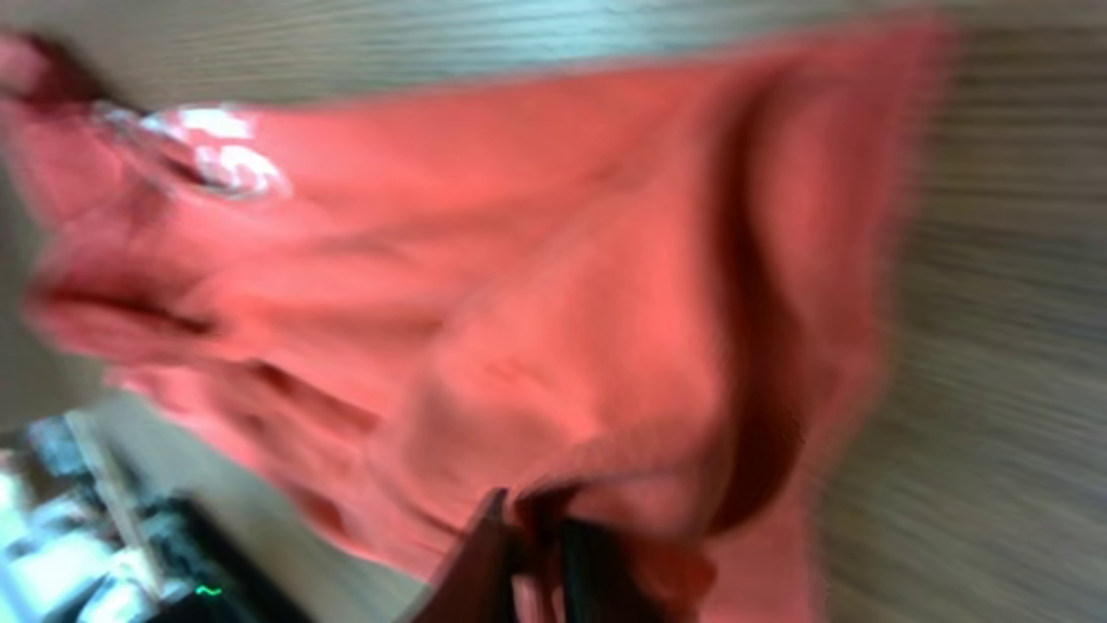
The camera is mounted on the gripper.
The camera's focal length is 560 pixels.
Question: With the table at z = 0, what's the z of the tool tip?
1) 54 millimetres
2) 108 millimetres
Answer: 1) 54 millimetres

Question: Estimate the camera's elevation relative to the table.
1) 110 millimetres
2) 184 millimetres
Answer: 1) 110 millimetres

